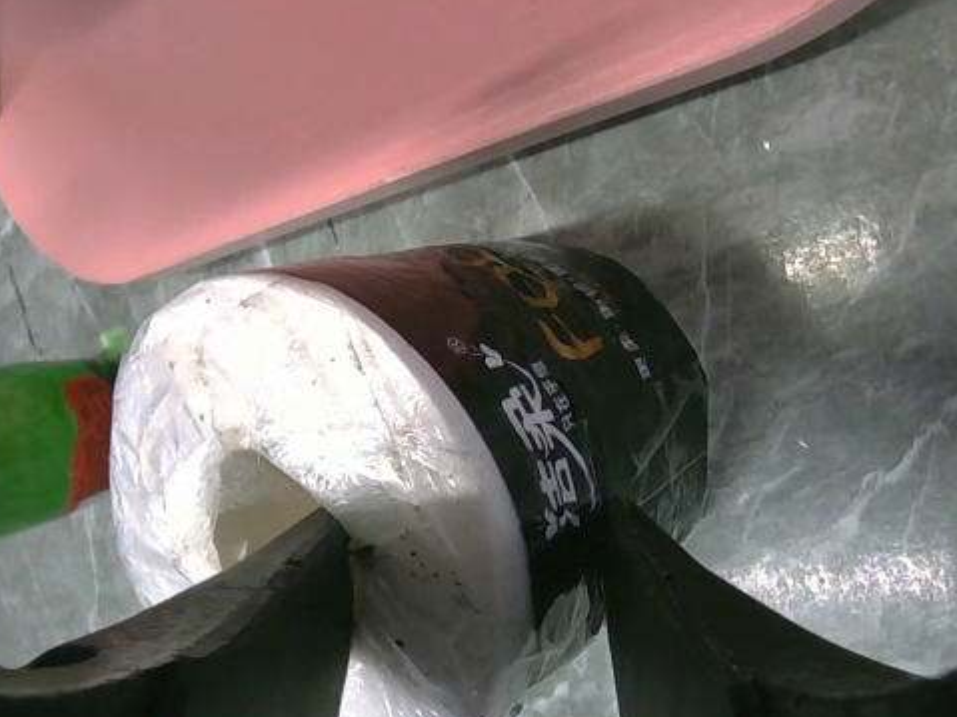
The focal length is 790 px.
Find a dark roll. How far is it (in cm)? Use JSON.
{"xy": [456, 406], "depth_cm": 11.4}
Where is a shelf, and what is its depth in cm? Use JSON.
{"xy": [356, 86], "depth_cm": 20.6}
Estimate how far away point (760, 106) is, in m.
0.18
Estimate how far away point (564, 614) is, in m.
0.13
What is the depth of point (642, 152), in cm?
19.4
